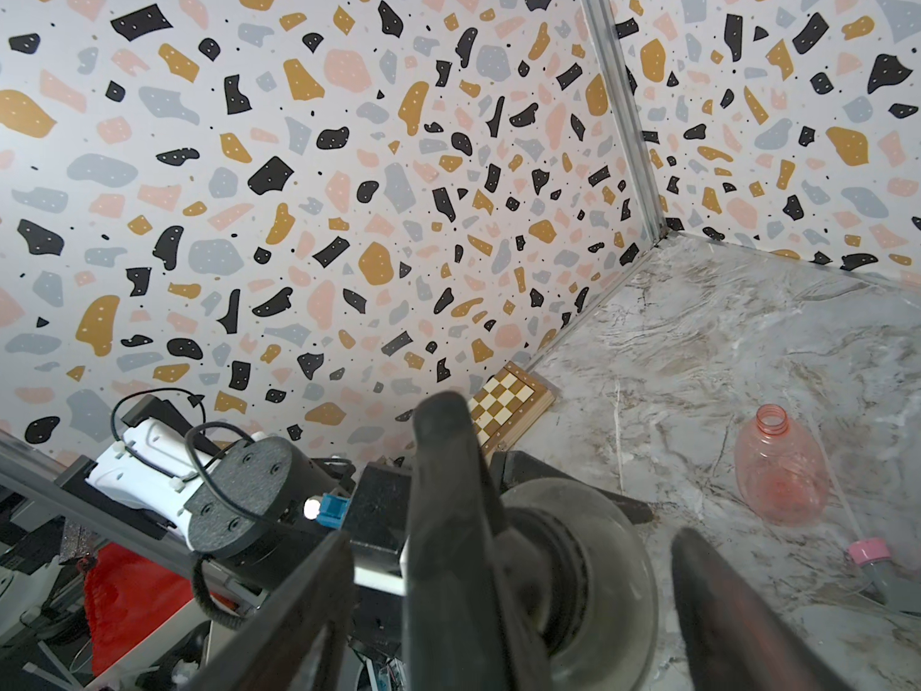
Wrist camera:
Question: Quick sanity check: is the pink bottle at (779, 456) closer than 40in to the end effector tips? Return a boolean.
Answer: true

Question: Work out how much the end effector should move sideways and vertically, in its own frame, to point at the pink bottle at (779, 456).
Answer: 10.1in to the right, 8.4in down

